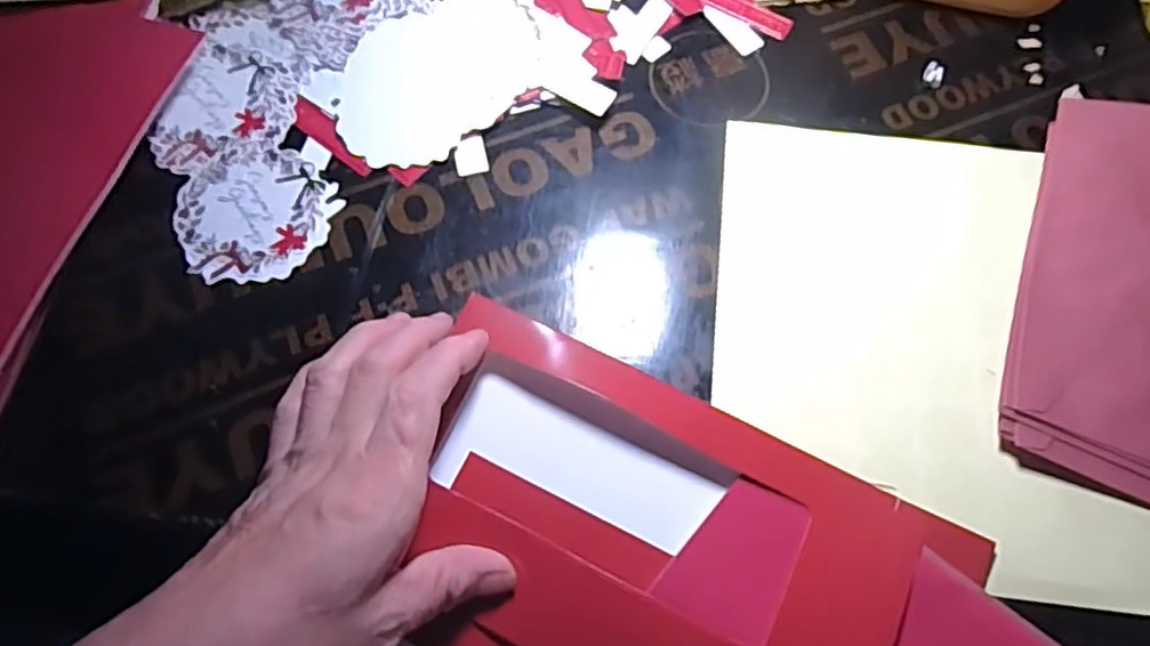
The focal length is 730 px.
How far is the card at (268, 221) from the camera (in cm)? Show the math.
Edges: (174, 206), (343, 204)
Real size ~ 8.0 cm
Size in pixels = sqrt((343 - 174)**2 + (206 - 204)**2) = 169 px
Distance from the camera = focal length * real size / size in pixels = 730 * 8.0 / 169 = 34.6 cm
